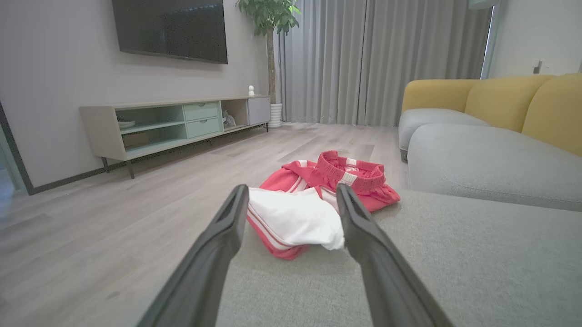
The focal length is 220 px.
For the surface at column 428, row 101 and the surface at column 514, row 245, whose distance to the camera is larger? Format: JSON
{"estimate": "surface at column 428, row 101"}
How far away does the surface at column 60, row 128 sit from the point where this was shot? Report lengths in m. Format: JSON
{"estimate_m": 1.4}
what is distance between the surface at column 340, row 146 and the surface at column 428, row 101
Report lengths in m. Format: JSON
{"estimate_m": 1.2}
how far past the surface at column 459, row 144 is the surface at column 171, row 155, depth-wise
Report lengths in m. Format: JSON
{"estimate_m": 1.2}
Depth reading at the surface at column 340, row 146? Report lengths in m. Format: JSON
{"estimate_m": 2.4}
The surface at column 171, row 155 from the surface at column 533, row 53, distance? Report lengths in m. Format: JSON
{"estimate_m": 3.3}
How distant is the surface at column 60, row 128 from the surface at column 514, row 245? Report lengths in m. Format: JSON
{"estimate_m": 2.2}
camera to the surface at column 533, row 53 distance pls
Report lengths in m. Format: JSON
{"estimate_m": 1.7}
